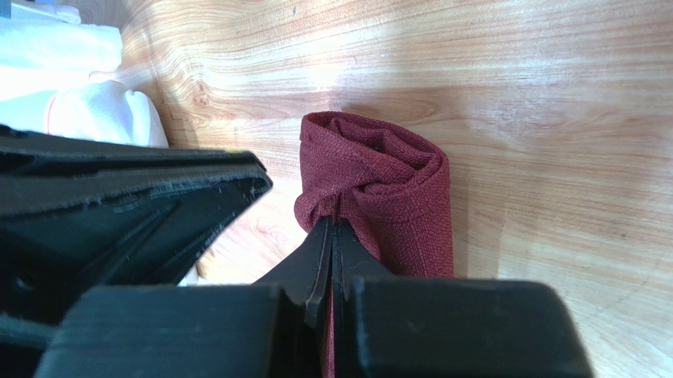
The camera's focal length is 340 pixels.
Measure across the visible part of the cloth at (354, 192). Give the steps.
True span: about 6.1 cm
Opposite edges: (302, 188), (449, 200)
Apparent span = sqrt((449 - 302)^2 + (200 - 188)^2) = 147 px
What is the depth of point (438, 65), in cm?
12.2
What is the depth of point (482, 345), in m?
0.031
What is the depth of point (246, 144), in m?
0.234
